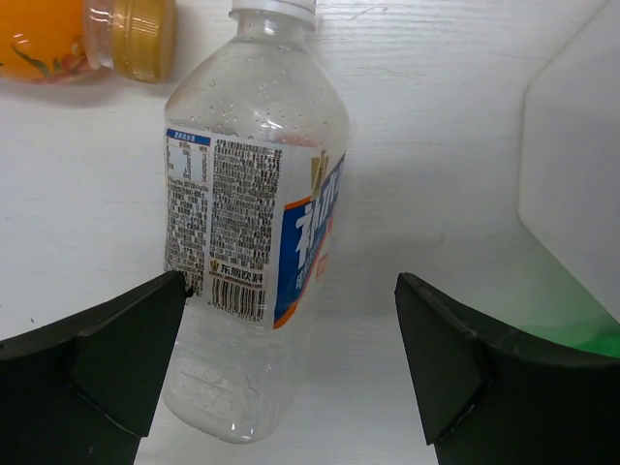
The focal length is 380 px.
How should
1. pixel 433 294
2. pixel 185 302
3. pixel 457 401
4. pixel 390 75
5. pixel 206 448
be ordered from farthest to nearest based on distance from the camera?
pixel 206 448 → pixel 390 75 → pixel 185 302 → pixel 433 294 → pixel 457 401

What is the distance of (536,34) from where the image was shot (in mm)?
168

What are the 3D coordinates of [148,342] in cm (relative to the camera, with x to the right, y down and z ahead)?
(-4.7, 3.3, 11.6)

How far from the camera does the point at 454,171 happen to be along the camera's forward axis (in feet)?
0.626

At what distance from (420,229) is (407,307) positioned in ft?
0.265

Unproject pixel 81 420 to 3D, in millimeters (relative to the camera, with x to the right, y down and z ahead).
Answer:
(-48, 41, 82)

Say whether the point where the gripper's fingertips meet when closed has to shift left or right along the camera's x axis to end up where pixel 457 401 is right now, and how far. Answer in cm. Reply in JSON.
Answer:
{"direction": "right", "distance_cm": 4.2}

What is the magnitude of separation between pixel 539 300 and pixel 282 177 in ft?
0.575

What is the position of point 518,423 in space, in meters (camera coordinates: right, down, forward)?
(0.036, 0.032, 0.063)

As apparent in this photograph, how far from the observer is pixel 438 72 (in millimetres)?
176

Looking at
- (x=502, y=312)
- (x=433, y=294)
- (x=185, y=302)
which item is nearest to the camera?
(x=433, y=294)

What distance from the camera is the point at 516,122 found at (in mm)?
181

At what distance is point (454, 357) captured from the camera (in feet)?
0.294

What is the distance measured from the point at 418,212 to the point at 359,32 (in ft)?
0.301

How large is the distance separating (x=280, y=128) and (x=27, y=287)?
0.675 ft

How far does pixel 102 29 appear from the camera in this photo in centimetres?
14.0

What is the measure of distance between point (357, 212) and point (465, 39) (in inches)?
3.70

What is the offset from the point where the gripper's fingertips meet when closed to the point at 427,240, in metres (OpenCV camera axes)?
(0.073, -0.014, 0.055)

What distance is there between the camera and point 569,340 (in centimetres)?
22.0

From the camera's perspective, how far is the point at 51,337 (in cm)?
8.1

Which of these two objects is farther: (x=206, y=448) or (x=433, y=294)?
(x=206, y=448)

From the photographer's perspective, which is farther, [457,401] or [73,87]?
[73,87]

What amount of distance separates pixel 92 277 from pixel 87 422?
6.29 inches

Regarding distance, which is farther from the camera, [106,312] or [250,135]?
[250,135]

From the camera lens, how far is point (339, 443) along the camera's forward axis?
0.847ft

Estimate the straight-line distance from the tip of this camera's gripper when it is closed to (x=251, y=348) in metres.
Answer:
0.034

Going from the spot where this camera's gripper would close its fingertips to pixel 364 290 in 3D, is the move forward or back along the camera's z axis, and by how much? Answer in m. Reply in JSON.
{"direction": "forward", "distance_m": 0.067}
